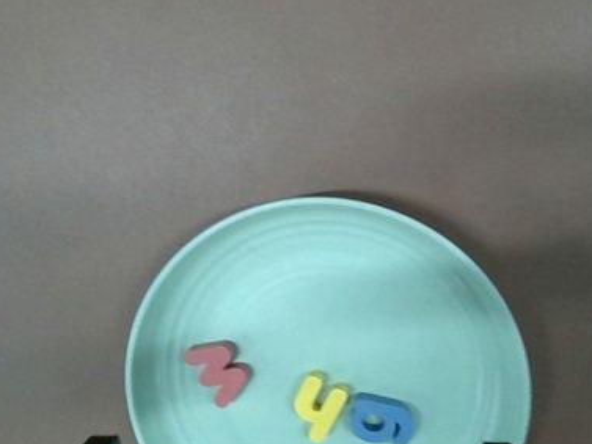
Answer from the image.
What's the distance from my viewpoint to the green plate near [462, 314]?
1. 55.9 cm
2. 29.6 cm
3. 105.5 cm

2

How far away from the viewer does pixel [484, 189] sit?
1. 83.2 cm
2. 29.3 cm
3. 41.4 cm
4. 58.7 cm

2

How far away does pixel [443, 80] sit from the point where this was shot?
1. 60.4 cm
2. 28.8 cm

2

How far apart are the green plate near [462, 314] and pixel [443, 80] in real space, point to point?
1. 7.1 cm
2. 11.4 cm
3. 4.4 cm

2

I want to know how far pixel [58, 243] is from the camera.
1. 23.6 cm
2. 33.4 cm
3. 47.2 cm

2

What is the depth value of pixel [77, 267]?
1. 47.9 cm
2. 33.4 cm

2

How far off is pixel [484, 189] from pixel [77, 267]?
1. 21.7 cm
2. 10.0 cm
3. 14.7 cm

1

pixel [294, 272] further than 20 cm from cam
1. Yes
2. No

1

